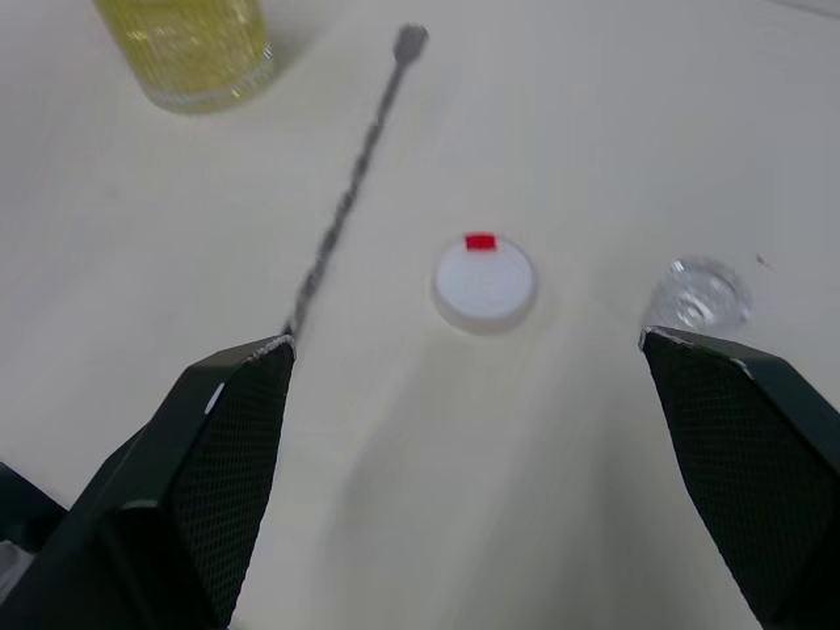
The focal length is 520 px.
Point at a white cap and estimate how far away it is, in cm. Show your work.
Pixel: (486, 276)
Edges: (433, 282), (536, 282)
Apparent size = 536 - 433 = 103 px
Actual size ≈ 4.0 cm
Depth = focal length × actual size / apparent size = 520 × 4.0 / 103 = 20.2 cm
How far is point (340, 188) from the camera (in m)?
0.227
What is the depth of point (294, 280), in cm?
20.3
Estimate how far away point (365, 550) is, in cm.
15.3
